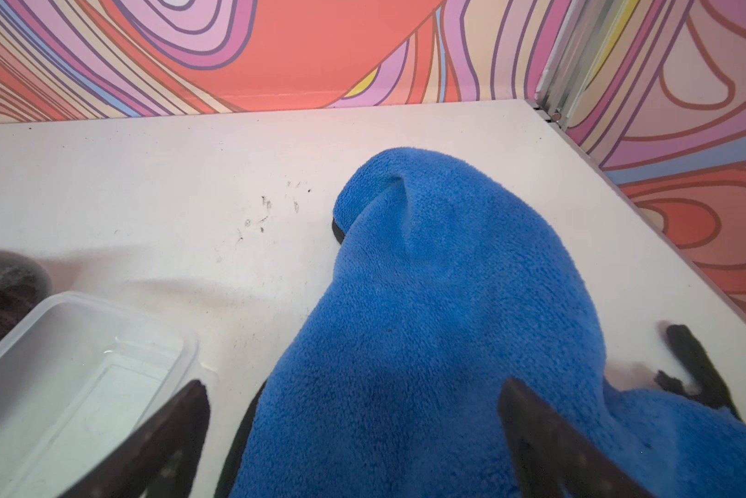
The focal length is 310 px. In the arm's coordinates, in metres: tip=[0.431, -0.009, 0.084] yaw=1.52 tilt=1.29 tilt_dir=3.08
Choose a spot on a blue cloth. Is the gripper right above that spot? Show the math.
Blue cloth: at (440, 281)
Going straight down, the gripper lands at: (351, 443)
Error right in the image: about 0.047 m
Error up in the image: about 0.063 m
Image right, in the arm's axes = (cos(yaw), sin(yaw)) = (cos(1.52), sin(1.52)) = (0.051, 0.999)
Image up, in the arm's axes = (-sin(yaw), cos(yaw)) = (-0.999, 0.051)
Move = error right * image right + error up * image up = 0.047 * (0.051, 0.999) + 0.063 * (-0.999, 0.051) = (-0.061, 0.050) m
New position = tip + move = (0.431, -0.009) + (-0.061, 0.050) = (0.370, 0.041) m
Length of the move = sqrt((-0.061)^2 + 0.050^2) = 0.079 m
Lined up (within 0.02 m)? 0.079 >= 0.02, so no
